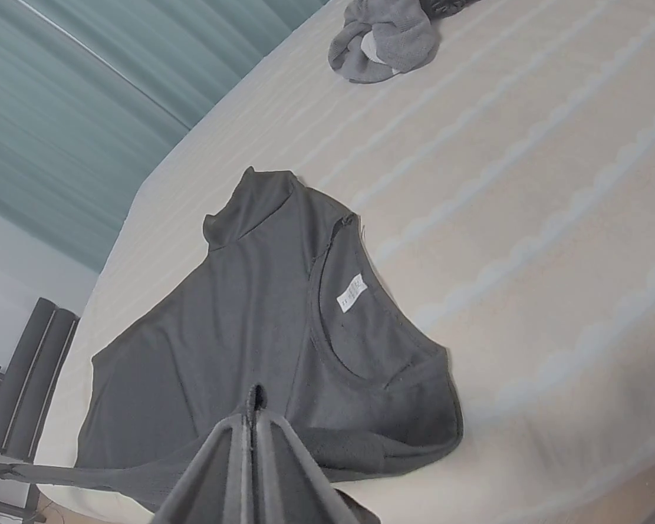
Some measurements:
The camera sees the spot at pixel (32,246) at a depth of 1705 mm.
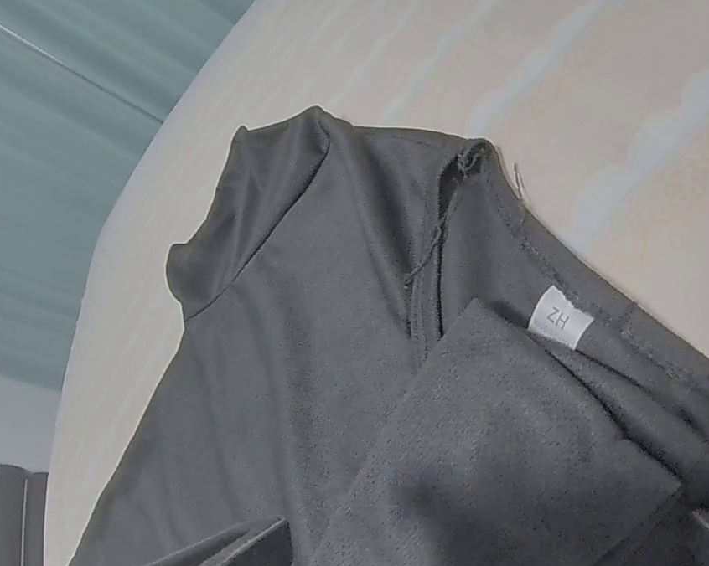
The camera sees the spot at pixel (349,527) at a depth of 131 mm.
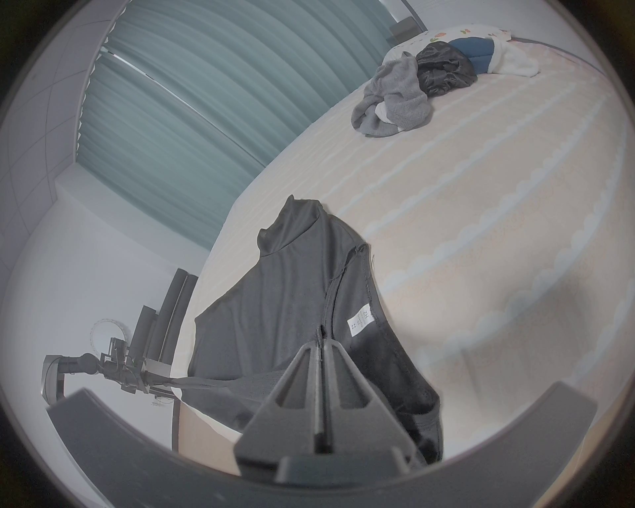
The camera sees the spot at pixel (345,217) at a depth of 263 mm.
